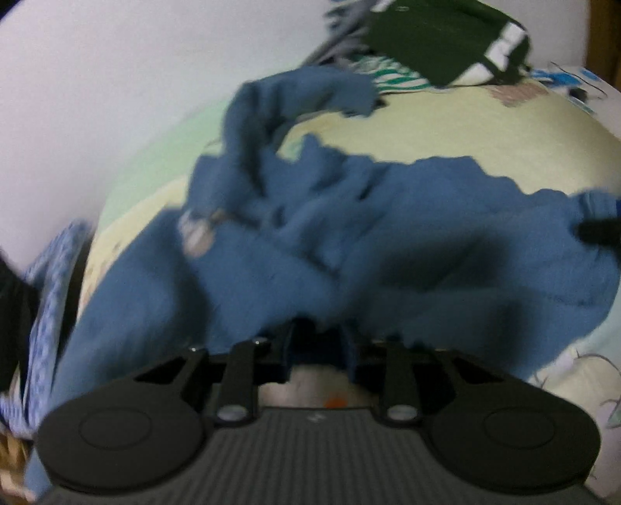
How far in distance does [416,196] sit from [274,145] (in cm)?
18.8

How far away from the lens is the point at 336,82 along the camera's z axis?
0.307m

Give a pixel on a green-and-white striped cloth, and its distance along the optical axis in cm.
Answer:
(392, 74), 34.5 cm

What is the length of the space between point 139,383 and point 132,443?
0.023 meters

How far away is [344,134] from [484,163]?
0.162 meters

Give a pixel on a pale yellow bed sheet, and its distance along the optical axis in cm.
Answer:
[427,124], 29.2 cm

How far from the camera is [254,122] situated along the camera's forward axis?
0.927ft

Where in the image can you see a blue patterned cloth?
[51,295]

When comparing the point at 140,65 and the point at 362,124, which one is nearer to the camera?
the point at 362,124

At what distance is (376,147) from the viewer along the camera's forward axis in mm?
290

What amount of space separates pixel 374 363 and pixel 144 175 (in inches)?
19.24

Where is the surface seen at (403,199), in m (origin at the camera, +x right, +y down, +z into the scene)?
(0.065, -0.047, 0.218)

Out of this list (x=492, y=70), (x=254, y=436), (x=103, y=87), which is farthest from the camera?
(x=103, y=87)

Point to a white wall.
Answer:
[136, 78]

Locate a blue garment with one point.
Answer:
(349, 241)

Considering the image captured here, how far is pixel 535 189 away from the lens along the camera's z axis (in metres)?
0.207

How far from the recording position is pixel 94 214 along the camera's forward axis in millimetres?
554

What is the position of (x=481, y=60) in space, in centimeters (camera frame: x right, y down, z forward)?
(22.8, -28.0, 29.0)

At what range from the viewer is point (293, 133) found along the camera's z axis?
0.347 m

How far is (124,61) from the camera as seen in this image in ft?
1.156

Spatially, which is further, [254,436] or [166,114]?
[166,114]

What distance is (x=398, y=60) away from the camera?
1.133 ft
